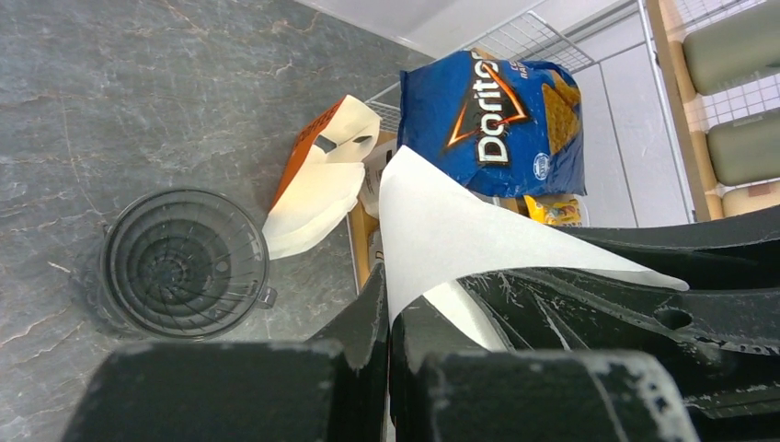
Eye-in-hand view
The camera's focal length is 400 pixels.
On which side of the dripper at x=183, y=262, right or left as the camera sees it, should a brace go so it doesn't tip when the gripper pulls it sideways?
Right

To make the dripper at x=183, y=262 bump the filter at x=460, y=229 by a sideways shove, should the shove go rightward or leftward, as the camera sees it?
Rightward

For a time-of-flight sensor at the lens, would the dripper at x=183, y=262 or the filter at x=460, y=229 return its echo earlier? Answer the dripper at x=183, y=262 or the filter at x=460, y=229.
The filter

